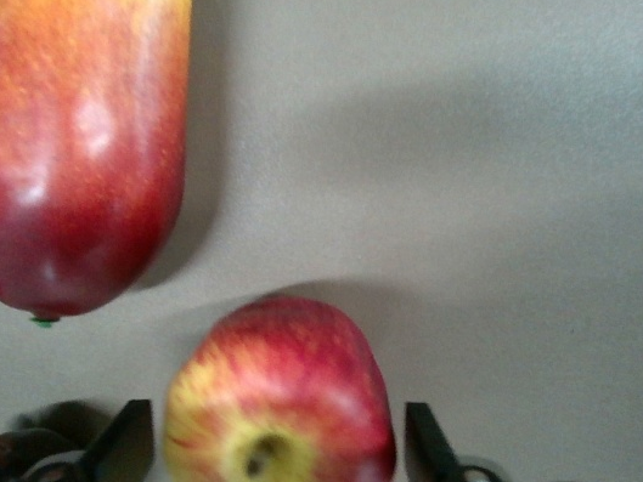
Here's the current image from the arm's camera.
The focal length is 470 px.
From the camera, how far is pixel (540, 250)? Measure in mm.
172 mm

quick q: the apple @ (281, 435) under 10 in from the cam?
yes

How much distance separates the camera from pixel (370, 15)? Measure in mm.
162 mm

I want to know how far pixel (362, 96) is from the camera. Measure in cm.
16.7 cm

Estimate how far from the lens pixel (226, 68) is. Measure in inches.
6.6 in

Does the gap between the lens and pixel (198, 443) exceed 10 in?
no

